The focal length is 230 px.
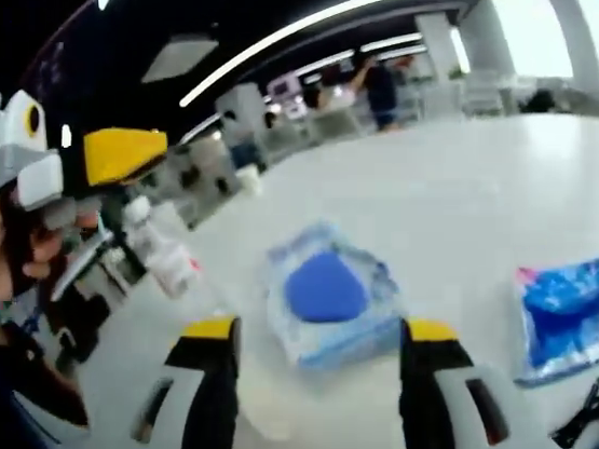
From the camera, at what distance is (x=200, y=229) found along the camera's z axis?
25.02 inches

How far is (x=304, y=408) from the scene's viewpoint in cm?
13.5

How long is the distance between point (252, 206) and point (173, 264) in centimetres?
40.7

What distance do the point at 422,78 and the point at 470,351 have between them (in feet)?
18.478

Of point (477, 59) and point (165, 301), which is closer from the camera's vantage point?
point (165, 301)

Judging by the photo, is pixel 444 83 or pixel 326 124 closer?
pixel 444 83

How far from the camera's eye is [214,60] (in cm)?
324.8

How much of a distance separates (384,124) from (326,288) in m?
2.472

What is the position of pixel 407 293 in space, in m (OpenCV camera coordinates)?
(0.101, 0.066, 0.194)

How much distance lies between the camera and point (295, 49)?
13.500ft

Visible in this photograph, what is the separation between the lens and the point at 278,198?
58.7cm

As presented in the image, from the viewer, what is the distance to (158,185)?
412.0cm

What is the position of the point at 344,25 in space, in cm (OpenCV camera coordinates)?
(87.7, -427.5, 345.5)

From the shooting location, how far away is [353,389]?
13.6cm

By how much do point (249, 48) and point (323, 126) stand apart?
269.7 cm

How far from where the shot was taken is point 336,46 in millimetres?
4038

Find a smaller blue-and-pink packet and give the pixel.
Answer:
[571, 314]

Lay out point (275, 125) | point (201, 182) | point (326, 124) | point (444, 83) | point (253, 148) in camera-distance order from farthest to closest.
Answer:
point (201, 182) → point (253, 148) → point (275, 125) → point (326, 124) → point (444, 83)
